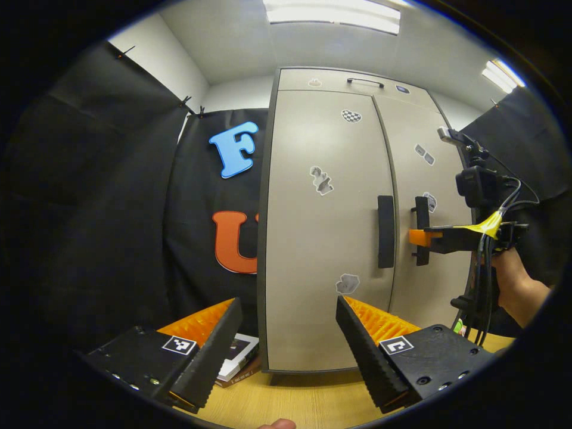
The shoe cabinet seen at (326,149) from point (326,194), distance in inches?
Around 4.4 inches.
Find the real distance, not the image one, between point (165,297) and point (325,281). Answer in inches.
Around 28.8 inches.
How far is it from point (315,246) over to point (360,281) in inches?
Around 4.7 inches.
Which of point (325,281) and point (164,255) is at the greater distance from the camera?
Point (164,255).
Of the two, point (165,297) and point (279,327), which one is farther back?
Point (165,297).
